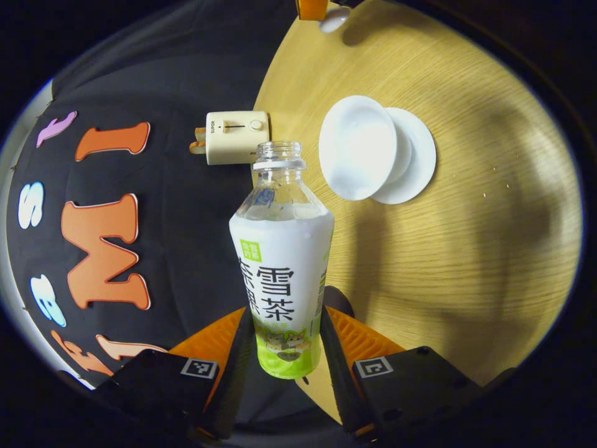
In the real scene, pixel (296, 238) and pixel (352, 364) are separated by 7.7 cm, point to point.
Of pixel (296, 238) and pixel (216, 261), the camera is closer to pixel (296, 238).
The depth of pixel (196, 318) exceeds that of pixel (316, 231) by 39.4 cm.
The z-distance from the camera to pixel (352, 364) is 7.0 cm.
The distance separating pixel (280, 314) and pixel (216, 261) is roughly 52.4 cm.
The vector from pixel (196, 318) to pixel (269, 298) has a length of 56.1 cm.
Pixel (269, 298) sits 10.2 cm from the camera.
Along the camera's viewing axis, pixel (280, 314) is 10.5 cm out.
